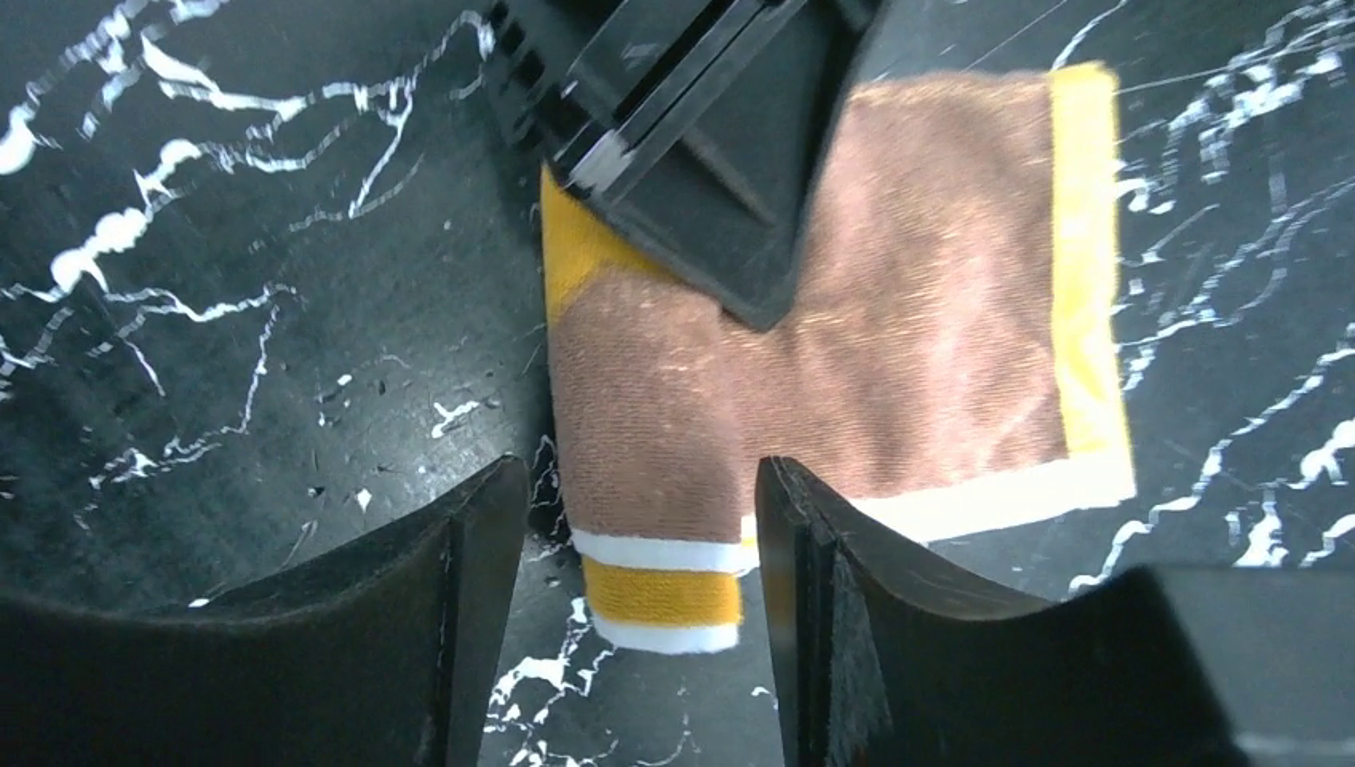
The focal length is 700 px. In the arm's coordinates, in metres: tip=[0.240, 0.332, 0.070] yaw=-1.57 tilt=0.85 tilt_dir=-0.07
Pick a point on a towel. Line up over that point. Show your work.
Towel: pixel (929, 382)
Spot straight below the gripper: (635, 456)
Gap right in the picture ≈ 0.084 m
Gap up in the picture ≈ 0.017 m
Picture right, in the arm's axes = (cos(yaw), sin(yaw)) = (cos(-1.57), sin(-1.57)) = (0.001, -1.000)
Picture up, in the arm's axes = (-sin(yaw), cos(yaw)) = (1.000, 0.001)
Move = gap right × picture right + gap up × picture up = 0.084 × (0.001, -1.000) + 0.017 × (1.000, 0.001) = (0.017, -0.084) m
Goal = tip + move = (0.240, 0.332) + (0.017, -0.084) = (0.257, 0.248) m
Length of the move = √(0.017² + (-0.084)²) = 0.086 m
Lined up before moving (within 0.02 m)? 0.086 ≥ 0.02, so no
